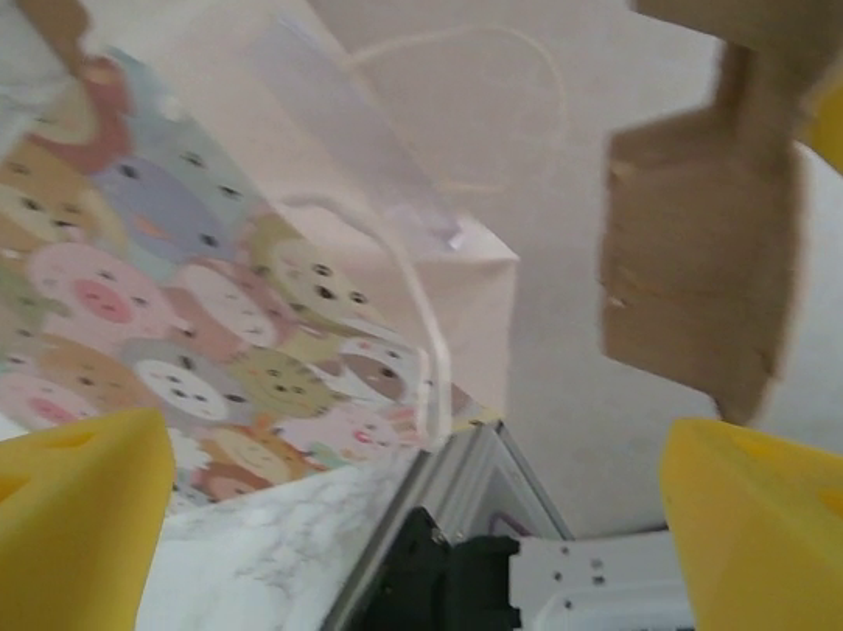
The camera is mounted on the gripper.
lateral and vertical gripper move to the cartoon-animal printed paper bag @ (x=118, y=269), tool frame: 0.12 m to the left; 0.05 m down.
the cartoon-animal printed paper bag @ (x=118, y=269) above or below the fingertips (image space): Above.
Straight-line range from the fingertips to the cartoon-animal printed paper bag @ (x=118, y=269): 0.19 m.
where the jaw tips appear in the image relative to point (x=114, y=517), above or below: Above.
